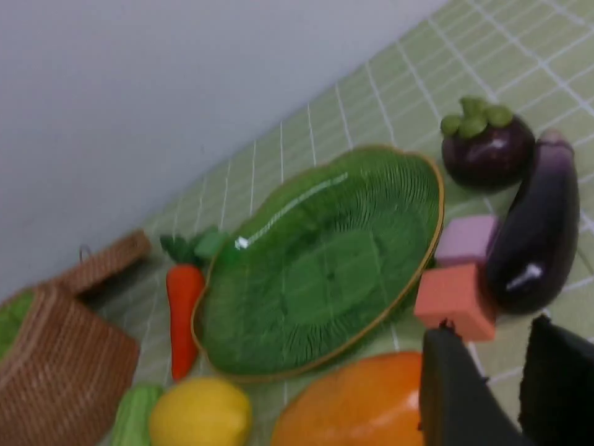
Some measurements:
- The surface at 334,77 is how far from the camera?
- Roughly 75.8 cm.
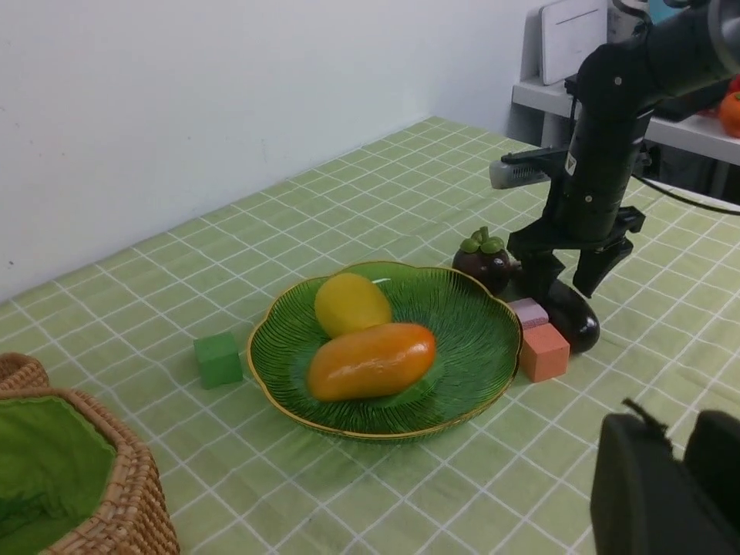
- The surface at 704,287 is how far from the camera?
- Roughly 71.5 cm.
